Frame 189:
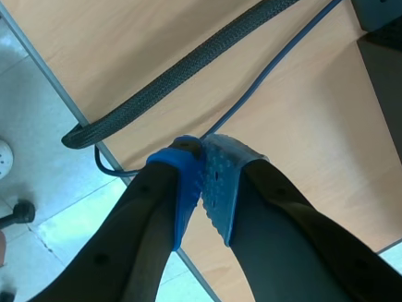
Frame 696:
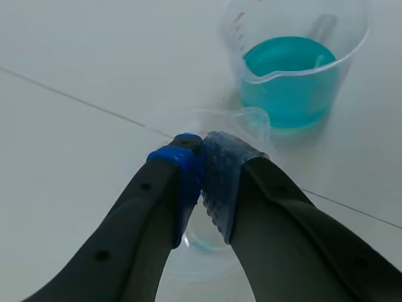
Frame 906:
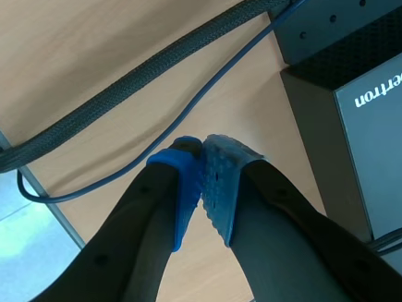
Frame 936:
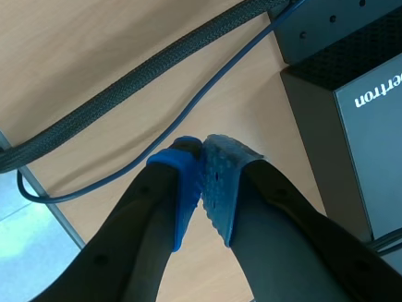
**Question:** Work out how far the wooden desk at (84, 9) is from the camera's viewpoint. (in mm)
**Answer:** 258 mm

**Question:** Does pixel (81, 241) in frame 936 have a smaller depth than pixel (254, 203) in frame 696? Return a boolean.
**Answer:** false

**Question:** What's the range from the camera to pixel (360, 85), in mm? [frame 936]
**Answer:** 268 mm

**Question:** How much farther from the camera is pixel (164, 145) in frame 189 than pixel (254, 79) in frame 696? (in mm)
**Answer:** 79 mm

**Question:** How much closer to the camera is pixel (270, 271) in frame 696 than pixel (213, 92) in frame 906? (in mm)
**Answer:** 225 mm

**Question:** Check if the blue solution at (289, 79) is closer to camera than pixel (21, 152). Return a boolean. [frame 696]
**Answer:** true

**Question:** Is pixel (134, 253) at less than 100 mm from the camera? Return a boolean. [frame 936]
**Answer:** true

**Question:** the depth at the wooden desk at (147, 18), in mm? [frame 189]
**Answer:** 279 mm

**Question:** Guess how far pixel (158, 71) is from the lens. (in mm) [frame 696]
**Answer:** 347 mm

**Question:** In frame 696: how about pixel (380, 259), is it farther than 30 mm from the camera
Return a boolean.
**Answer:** true

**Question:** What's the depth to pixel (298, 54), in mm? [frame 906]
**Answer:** 322 mm

